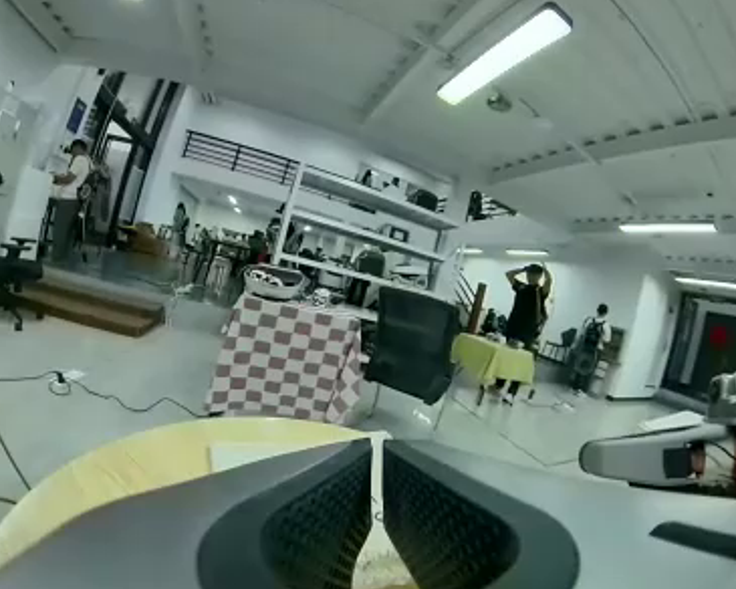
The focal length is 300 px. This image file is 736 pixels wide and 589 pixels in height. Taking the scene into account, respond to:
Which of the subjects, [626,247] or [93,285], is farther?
[626,247]

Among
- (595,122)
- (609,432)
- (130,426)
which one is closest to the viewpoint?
(130,426)

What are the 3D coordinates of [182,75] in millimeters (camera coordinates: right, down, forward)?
(-2003, -2358, 2564)

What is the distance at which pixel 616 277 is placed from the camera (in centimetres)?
442.5

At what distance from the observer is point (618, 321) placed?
4.335 m

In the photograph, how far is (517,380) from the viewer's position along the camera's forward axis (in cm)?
303.9

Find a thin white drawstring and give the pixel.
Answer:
(376, 483)

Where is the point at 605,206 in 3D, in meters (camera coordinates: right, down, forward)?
(3.354, -1.243, 3.558)

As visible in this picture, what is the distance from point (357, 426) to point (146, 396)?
133.3 centimetres

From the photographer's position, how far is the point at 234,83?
2786 mm

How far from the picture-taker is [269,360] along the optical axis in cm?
145.5

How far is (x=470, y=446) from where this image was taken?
2.097 m

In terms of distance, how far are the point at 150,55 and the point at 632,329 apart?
769.5 centimetres

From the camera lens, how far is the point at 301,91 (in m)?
3.062

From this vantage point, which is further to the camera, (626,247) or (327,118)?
(626,247)

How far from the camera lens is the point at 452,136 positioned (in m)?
3.299

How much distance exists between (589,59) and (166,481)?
2892 millimetres

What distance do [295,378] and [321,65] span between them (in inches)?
113.42
